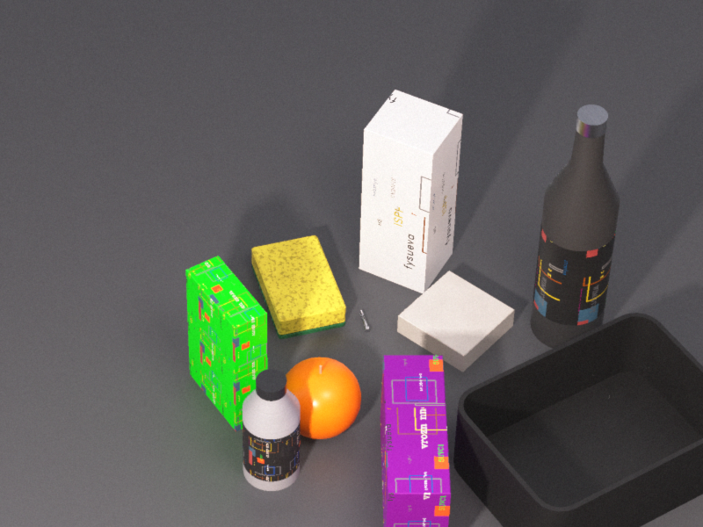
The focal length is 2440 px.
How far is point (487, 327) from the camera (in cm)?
254.8
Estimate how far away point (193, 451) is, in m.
2.46
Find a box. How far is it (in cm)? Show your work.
Position in the image: (414, 443)
Opposite edges: (380, 442), (447, 440)
Apparent size = √((447 − 380)² + (442 − 440)²) = 67 px
Actual size ≈ 6.6 cm
Depth = focal length × actual size / apparent size = 2440 × 6.6 / 67 = 240.4 cm
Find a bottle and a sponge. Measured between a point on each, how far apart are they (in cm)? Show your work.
Bottle: pixel (576, 239), depth ≈ 244.4 cm
Sponge: pixel (298, 287), depth ≈ 257.6 cm
Gap in the image plane ≈ 28.5 cm
Depth gap = 257.6 − 244.4 = 13.2 cm
Distance = √(gap in the image plane² + depth gap²) = √(28.5² + 13.2²) = 31.4 cm
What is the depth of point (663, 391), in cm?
251.4
